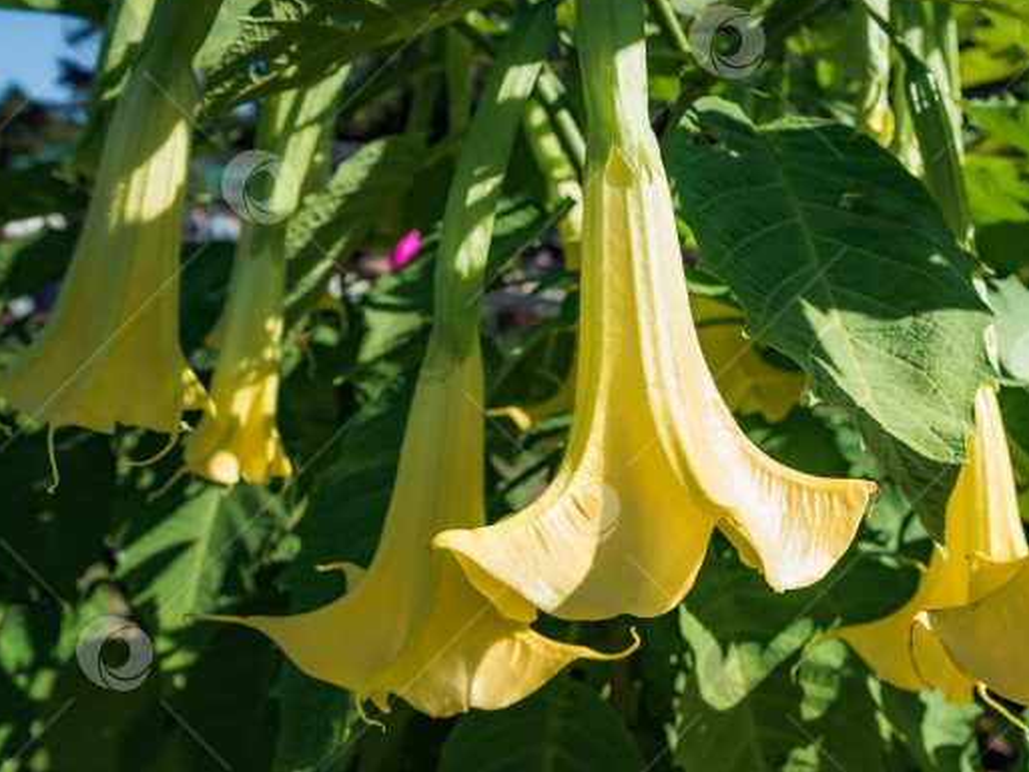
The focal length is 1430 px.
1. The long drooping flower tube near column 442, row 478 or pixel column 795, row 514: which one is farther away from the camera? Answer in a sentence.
The long drooping flower tube near column 442, row 478 sits farther back.
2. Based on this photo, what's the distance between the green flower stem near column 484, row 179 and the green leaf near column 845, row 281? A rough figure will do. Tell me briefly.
Somewhere around 0.13m.
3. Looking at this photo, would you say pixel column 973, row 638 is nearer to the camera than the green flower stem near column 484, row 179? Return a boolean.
true
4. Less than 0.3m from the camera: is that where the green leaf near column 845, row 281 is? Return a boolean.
false
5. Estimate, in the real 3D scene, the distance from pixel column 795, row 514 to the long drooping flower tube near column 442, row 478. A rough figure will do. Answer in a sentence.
I get 0.13m.
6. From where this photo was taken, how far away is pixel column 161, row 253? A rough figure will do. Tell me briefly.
Approximately 0.50m.
